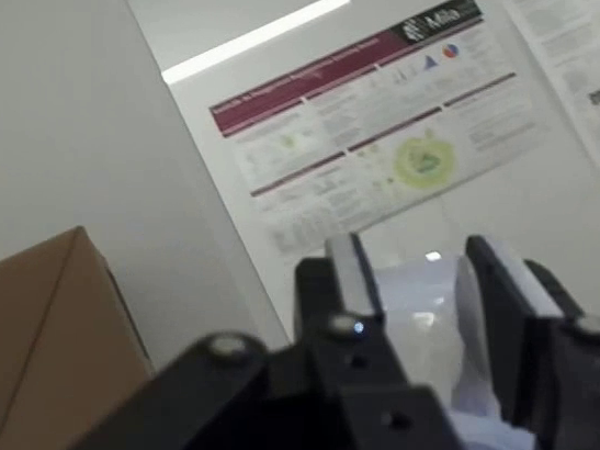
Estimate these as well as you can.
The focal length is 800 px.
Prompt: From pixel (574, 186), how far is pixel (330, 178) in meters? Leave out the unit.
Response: 0.92

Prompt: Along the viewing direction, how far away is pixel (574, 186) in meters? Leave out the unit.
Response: 3.04

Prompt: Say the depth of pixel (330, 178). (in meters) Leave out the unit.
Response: 2.91

